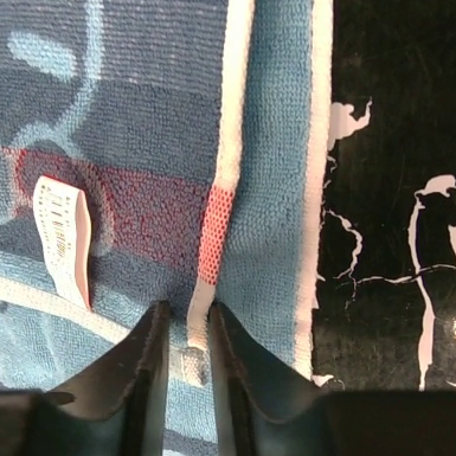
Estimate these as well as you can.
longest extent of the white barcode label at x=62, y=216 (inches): 1.9
